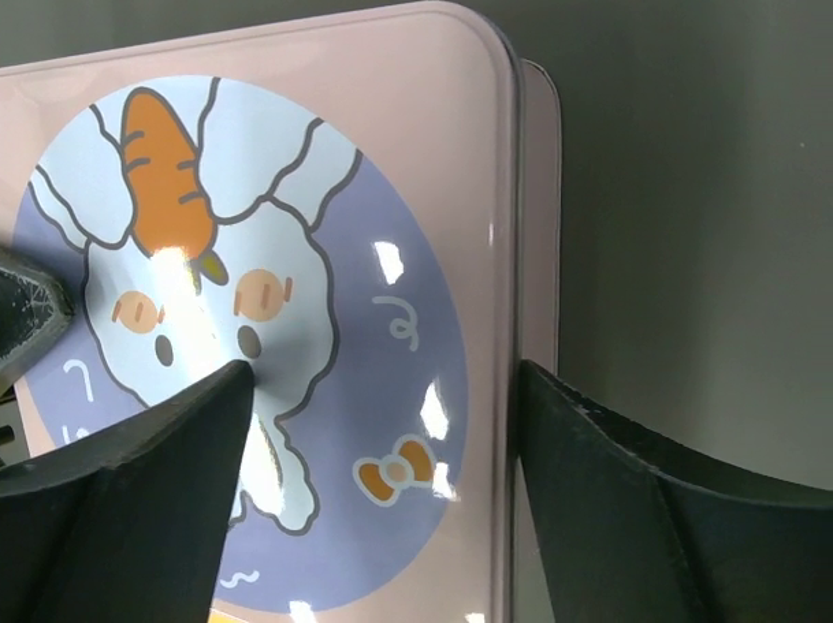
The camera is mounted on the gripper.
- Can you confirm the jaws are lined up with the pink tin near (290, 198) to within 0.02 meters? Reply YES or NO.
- NO
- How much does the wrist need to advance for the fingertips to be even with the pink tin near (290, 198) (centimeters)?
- 2.0 centimeters more.
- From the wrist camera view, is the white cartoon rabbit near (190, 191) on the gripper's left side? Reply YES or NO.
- YES
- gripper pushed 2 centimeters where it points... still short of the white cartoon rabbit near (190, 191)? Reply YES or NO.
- YES
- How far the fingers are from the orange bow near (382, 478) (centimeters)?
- 3.0 centimeters from the fingertips.
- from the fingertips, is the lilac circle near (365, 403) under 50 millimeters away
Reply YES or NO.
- YES
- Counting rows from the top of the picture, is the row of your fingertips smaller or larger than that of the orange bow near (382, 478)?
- The row number is smaller for the fingertips.
